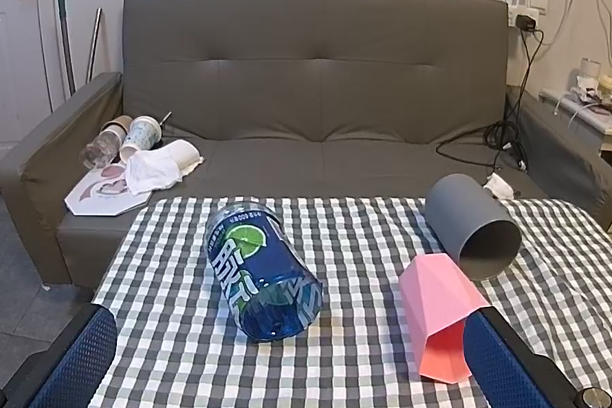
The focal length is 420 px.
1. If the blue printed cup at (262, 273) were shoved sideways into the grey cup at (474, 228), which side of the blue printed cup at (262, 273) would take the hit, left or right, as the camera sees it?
right
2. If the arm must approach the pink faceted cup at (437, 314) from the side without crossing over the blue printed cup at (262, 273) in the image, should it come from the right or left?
right
